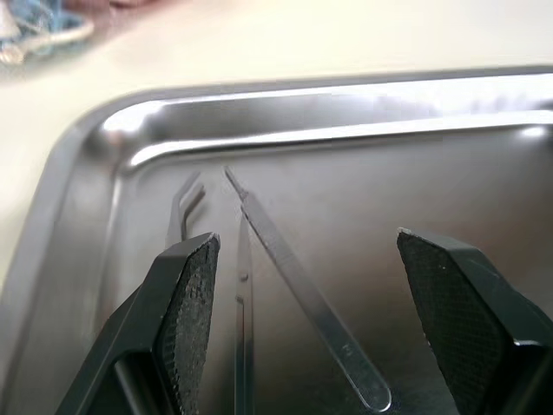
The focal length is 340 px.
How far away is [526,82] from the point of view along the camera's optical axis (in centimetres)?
17.7

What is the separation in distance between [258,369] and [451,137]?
0.16 meters

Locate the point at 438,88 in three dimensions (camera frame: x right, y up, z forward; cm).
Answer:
(8.3, 6.1, 17.3)

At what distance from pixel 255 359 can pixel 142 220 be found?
0.07 metres

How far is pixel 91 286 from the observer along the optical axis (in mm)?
118

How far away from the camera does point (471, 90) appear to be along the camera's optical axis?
0.18 meters

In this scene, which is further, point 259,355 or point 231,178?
point 231,178

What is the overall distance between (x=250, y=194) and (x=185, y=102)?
0.164 feet

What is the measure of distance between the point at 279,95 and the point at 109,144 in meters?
0.08

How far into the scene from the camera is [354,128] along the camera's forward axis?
0.18 meters

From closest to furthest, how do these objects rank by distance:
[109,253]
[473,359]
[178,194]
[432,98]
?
1. [473,359]
2. [109,253]
3. [178,194]
4. [432,98]

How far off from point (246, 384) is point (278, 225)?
0.06 meters

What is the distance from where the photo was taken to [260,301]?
0.398 ft

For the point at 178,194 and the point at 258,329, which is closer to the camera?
the point at 258,329

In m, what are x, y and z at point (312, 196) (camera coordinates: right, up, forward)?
(0.016, 0.005, 0.154)

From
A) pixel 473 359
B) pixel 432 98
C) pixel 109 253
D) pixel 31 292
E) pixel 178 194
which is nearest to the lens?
pixel 473 359

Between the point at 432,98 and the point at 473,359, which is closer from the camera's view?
the point at 473,359

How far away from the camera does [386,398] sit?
9.8 centimetres

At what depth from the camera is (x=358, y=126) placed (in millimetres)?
177

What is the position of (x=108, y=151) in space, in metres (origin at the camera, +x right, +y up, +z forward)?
(-0.073, 0.024, 0.148)

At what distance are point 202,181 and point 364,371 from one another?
10.1cm

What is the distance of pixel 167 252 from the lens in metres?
0.08

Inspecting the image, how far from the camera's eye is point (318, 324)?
4.51 inches
